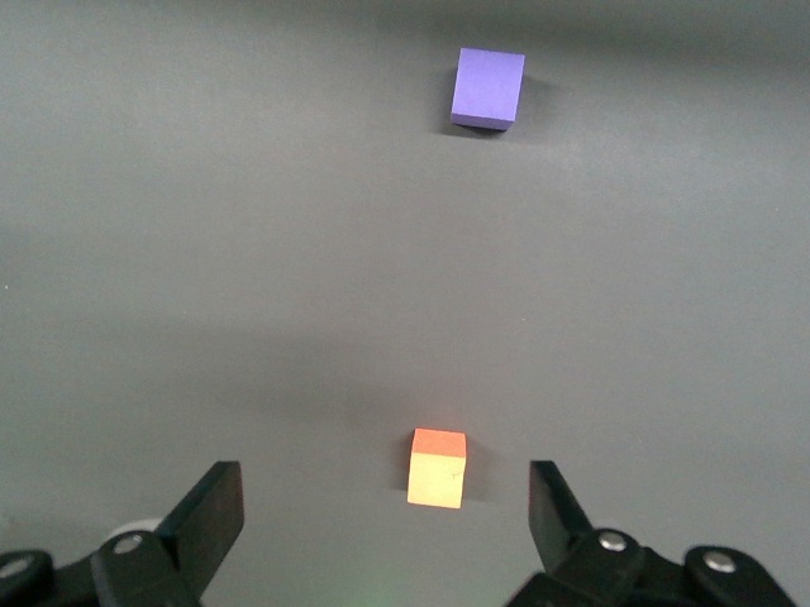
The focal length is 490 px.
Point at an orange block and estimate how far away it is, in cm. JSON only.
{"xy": [437, 468], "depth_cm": 54.5}
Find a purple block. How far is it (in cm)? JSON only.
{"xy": [487, 87], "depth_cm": 46.4}
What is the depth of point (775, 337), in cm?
53.8
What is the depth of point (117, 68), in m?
0.544
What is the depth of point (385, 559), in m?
0.631
